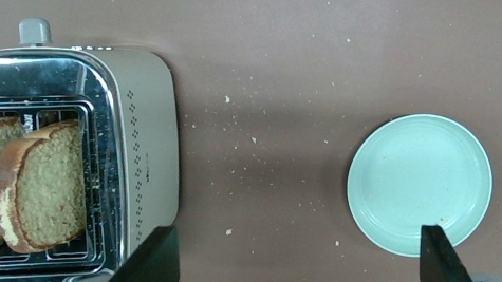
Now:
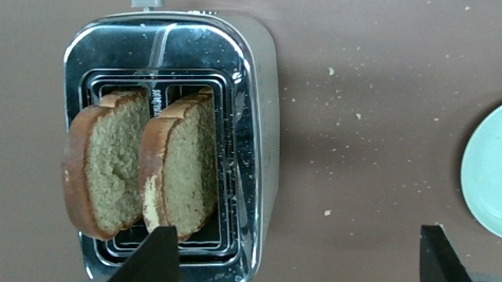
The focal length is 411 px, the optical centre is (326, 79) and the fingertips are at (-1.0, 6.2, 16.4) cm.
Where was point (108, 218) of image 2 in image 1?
out of view
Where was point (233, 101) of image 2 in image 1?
[96, 124]
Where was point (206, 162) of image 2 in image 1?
[80, 179]
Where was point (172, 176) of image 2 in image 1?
[31, 189]
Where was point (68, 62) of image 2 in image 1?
out of view
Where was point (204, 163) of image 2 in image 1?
[78, 180]
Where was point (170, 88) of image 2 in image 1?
[44, 113]
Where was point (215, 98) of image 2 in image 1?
[81, 121]
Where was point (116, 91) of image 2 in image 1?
out of view
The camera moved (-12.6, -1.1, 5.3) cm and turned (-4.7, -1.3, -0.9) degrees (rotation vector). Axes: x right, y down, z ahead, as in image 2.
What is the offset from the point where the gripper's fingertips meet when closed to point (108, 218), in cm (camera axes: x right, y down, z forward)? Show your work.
Match in image 1: out of view, so can't triangulate
Estimated depth ≈ 29.9 cm
Right of the camera ≈ -16.1 cm
Down from the camera ≈ 10.2 cm
Offset = (right, down, depth) − fingertips = (-16.1, 10.2, 29.9) − (-1.0, 6.2, 16.4) = (-15.1, 4.0, 13.5) cm
Between the fingers? no
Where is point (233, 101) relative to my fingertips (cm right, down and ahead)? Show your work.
Match in image 1: (96, 124)
Lens distortion: small
Without the rotation = (96, 124) rotated by (4.7, 1.3, 0.9) degrees = (109, 86)
Shift in x = 109 − 233 = -124 px
Pixels from centre = 109 − 326 = -217 px
Depth = (focal length × move right − pixels from centre × move ahead) / shift = (411 × (-12.6) − (-217) × 5.3) / (-124) = (-5178.6 − (-1150.1)) / (-124) = -4028.5 / (-124) = 32.5 cm
Right of the camera = (x − centre x) × depth / focal length = (233 − 326) × 32.5 / 411 = -7.4 cm
Down from the camera = (y − centre y) × depth / focal length = (101 − 79) × 32.5 / 411 = 1.7 cm
Offset = (right, down, depth) − fingertips = (-7.4, 1.7, 32.5) − (-1.0, 6.2, 16.4) = (-6.4, -4.5, 16.1) cm
Between the fingers? no
